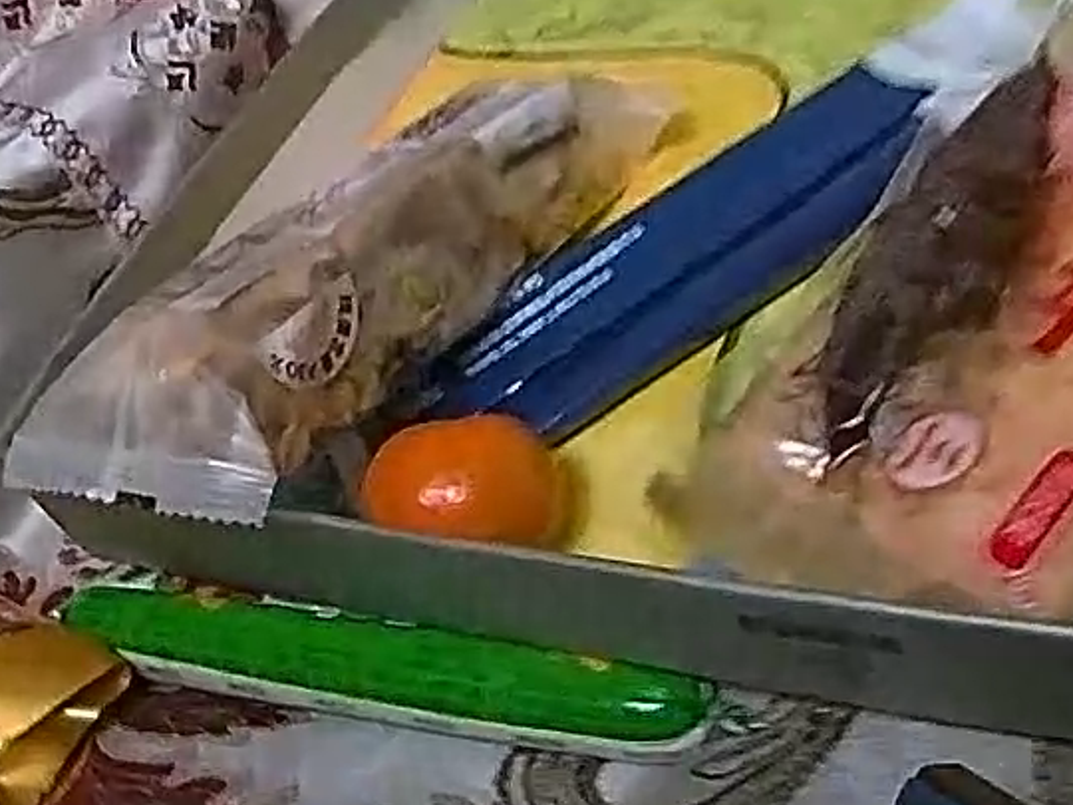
With image rows numbered from the top starting at zero, is the row number of the gold pouch smaller than that of the orange fruit at [467, 483]? no
Which half of the picture (right or left) would you mask so that the gold pouch disappears? left
If the gripper is at the image centre, which way, right or left, must it move in the image to get away from the gold pouch? right
If objects in the photo were listed from top to bottom, which of the gold pouch or the orange fruit at [467, 483] would come later? the gold pouch
